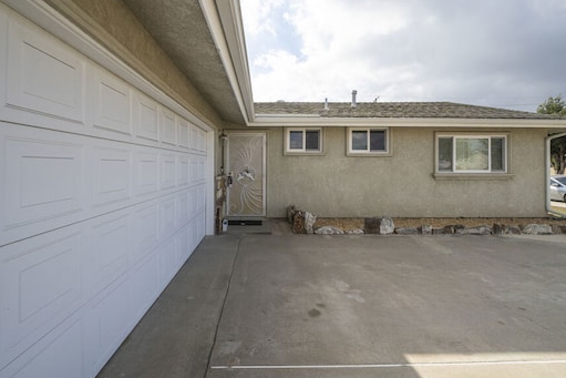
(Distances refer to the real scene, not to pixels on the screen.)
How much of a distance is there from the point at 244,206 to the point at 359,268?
4.27 metres

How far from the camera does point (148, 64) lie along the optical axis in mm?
2588

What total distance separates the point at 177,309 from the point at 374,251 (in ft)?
12.2

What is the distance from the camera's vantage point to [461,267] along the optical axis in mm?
4299

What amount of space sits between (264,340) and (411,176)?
6.58 meters

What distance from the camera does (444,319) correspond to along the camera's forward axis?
2.88 meters

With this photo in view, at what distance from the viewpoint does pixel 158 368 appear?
231 centimetres

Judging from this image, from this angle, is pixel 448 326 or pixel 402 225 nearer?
pixel 448 326

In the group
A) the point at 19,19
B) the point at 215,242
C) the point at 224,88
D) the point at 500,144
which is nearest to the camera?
the point at 19,19

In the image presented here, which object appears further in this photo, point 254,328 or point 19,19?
point 254,328

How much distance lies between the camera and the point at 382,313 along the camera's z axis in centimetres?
304

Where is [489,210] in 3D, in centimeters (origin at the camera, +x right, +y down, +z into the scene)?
(625, 62, 739)

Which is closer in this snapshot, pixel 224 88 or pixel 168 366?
pixel 168 366

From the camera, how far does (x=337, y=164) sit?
24.5ft

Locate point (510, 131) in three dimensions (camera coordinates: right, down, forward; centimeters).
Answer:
(688, -175, 720)

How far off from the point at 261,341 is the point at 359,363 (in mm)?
915

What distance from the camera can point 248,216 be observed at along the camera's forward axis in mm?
7655

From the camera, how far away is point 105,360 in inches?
93.4

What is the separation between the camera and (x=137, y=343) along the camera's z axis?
2.62 m

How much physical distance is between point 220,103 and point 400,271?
181 inches

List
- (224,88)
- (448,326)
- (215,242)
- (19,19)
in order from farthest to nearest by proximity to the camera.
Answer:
(215,242)
(224,88)
(448,326)
(19,19)

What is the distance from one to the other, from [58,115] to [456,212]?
892cm

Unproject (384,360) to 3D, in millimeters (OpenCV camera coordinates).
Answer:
(923, 1523, 2326)
